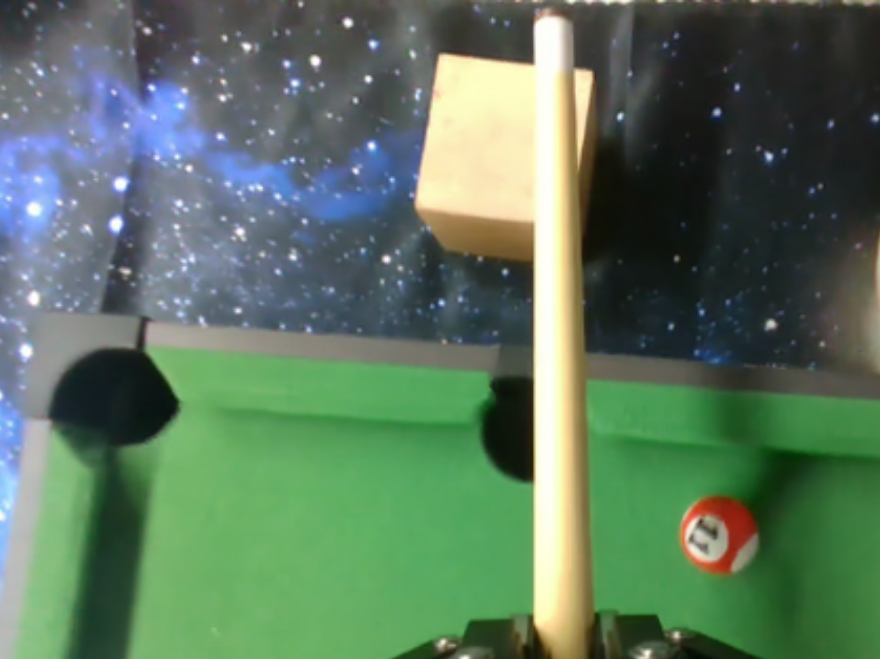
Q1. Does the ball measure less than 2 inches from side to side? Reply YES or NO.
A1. YES

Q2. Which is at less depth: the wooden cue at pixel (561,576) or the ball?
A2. wooden cue

